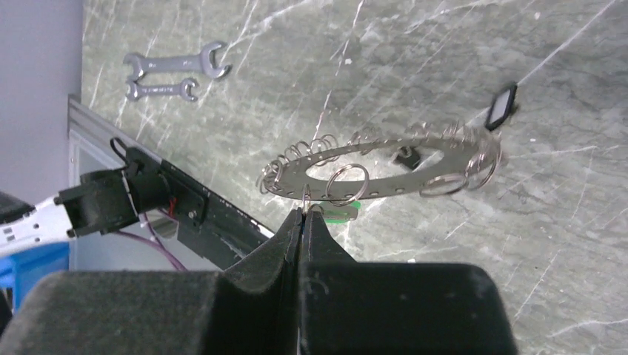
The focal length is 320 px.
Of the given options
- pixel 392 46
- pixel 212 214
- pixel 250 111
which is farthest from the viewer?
pixel 212 214

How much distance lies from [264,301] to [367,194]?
126 millimetres

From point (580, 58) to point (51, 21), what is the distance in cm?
75.7

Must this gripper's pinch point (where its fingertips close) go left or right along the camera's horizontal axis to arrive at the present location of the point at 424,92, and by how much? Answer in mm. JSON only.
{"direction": "right", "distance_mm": 114}

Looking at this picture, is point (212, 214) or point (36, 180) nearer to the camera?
point (212, 214)

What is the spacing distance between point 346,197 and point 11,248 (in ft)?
1.530

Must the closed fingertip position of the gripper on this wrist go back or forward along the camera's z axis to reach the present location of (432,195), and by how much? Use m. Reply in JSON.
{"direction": "forward", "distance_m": 0.202}

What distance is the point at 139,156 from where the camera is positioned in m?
0.561

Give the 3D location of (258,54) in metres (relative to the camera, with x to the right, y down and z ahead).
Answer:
(-0.079, -0.157, 0.414)

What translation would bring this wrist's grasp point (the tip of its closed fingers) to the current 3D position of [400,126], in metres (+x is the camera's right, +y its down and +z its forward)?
(0.094, -0.073, 0.202)

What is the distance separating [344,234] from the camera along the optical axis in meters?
0.414

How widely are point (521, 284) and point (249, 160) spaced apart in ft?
1.191

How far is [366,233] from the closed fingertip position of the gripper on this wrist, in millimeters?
264

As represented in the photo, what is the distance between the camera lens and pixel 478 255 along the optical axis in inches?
13.50

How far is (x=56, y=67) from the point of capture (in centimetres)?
58.7

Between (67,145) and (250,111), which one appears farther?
(67,145)

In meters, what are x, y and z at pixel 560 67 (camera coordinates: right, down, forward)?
(0.210, -0.094, 0.276)

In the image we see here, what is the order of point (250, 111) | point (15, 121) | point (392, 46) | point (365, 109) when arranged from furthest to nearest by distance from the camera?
point (15, 121)
point (250, 111)
point (365, 109)
point (392, 46)

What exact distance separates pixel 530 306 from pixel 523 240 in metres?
0.073

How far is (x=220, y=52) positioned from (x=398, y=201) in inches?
12.23

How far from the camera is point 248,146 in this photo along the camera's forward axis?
0.456m

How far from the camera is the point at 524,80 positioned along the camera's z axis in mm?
290

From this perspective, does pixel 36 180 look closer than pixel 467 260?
No

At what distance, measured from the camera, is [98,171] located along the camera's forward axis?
446mm

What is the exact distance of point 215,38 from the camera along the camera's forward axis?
441 mm

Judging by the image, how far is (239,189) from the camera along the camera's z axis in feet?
1.583

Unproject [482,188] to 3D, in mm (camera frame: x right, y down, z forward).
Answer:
(166, 12, 327)
